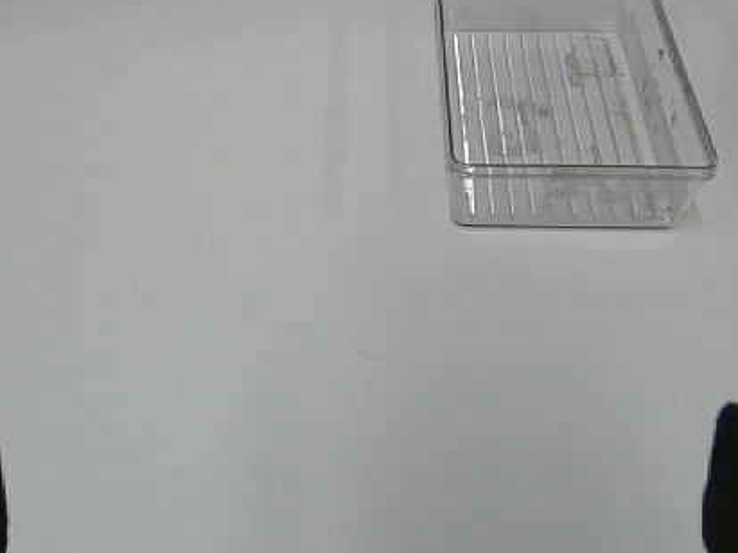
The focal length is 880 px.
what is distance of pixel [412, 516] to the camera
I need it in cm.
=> 37.6
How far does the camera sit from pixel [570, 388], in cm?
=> 41.6
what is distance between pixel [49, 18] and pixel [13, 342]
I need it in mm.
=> 264
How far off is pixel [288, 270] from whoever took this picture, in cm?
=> 45.7
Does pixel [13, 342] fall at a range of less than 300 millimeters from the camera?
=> no
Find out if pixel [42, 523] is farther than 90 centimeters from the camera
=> no
